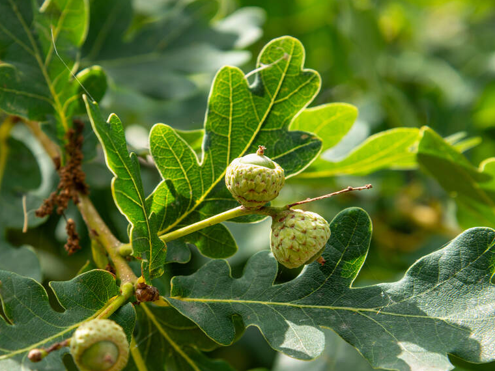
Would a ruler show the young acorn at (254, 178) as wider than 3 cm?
no
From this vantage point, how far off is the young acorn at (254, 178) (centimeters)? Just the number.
21.1
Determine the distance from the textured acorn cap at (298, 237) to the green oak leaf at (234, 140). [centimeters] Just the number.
3.7
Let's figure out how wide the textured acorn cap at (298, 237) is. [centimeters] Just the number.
1.6
